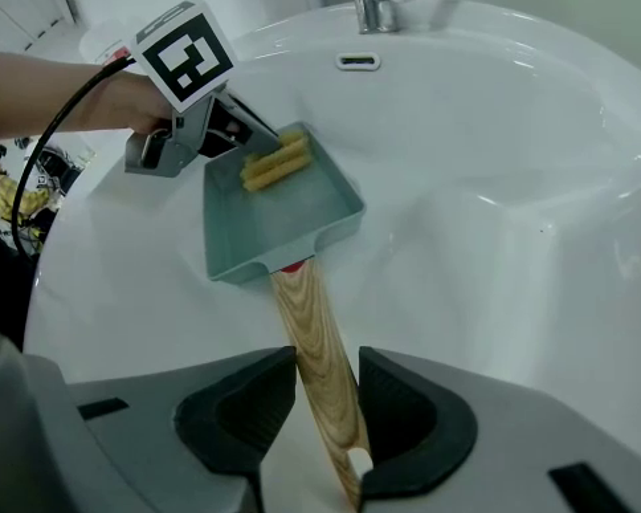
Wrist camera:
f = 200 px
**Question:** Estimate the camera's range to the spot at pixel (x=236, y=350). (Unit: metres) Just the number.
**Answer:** 0.178

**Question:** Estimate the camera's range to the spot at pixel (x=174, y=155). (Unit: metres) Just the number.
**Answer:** 0.170

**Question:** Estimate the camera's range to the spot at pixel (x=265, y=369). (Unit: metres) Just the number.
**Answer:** 0.084

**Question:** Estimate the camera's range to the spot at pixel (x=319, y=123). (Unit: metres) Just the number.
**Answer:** 0.245

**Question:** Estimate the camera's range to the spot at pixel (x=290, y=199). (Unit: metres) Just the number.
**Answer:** 0.242

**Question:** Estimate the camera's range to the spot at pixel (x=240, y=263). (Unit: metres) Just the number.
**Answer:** 0.214

